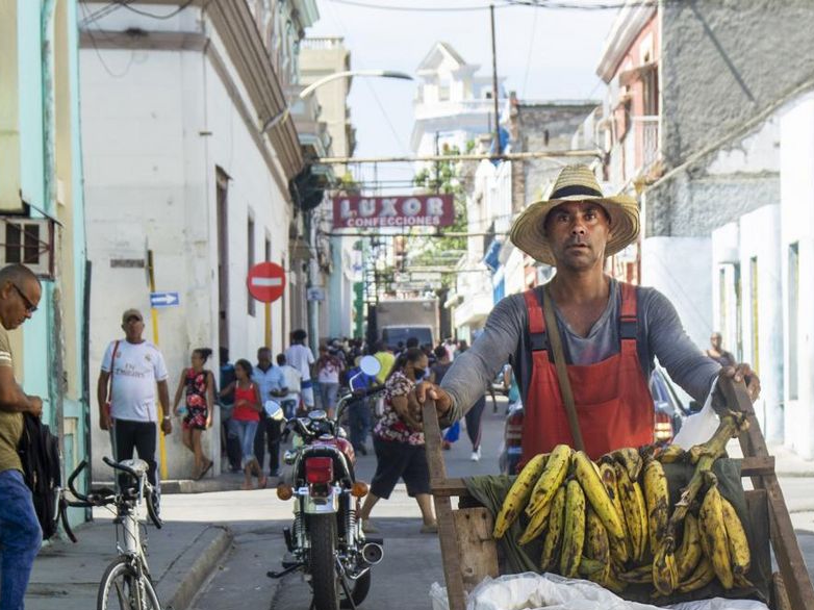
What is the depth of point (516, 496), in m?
5.176
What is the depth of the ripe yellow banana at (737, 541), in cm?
510.9
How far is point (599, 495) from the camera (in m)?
5.113
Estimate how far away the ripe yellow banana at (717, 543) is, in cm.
510.2
